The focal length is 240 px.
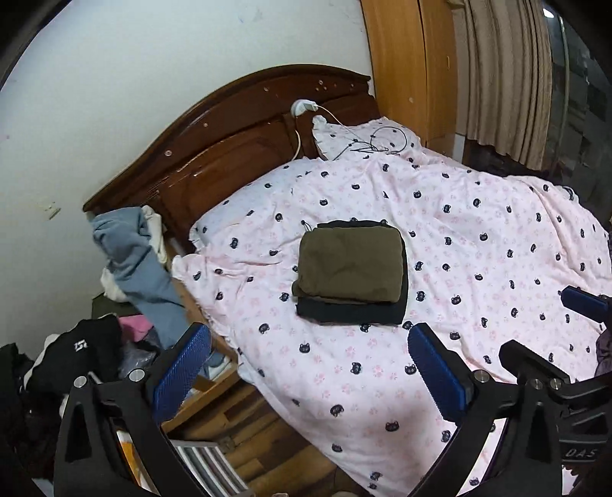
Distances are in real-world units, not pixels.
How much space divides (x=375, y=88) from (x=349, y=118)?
0.41 metres

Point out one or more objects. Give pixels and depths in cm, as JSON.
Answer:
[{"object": "pink cat-print cover", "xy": [477, 237], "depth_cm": 65.2}, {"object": "brown wooden headboard", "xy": [230, 141], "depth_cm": 89.4}, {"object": "folded olive-green garment", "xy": [350, 263], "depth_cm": 60.4}, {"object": "folded black garment", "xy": [352, 312], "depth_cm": 57.7}]

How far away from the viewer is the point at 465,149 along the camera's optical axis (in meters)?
1.60

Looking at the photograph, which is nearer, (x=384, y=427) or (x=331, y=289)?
(x=384, y=427)

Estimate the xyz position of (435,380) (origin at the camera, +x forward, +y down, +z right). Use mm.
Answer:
(78, 53, 54)

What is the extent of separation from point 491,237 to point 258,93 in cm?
111.3

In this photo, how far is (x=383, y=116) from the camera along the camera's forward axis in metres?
1.35

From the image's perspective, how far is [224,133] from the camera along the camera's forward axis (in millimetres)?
877

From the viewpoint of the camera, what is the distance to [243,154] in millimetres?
943

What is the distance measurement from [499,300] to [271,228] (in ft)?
2.61

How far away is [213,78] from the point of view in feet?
2.40

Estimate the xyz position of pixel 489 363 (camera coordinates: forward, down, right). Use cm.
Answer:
(42.7, 28.7, 48.5)

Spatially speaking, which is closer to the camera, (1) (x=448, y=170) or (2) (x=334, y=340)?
(2) (x=334, y=340)

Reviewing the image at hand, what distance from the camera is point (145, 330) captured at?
27.54 inches

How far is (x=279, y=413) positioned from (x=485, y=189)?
100.9cm

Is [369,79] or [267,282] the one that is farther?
[369,79]

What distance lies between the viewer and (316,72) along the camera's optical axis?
0.96 m

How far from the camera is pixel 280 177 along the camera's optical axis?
947mm
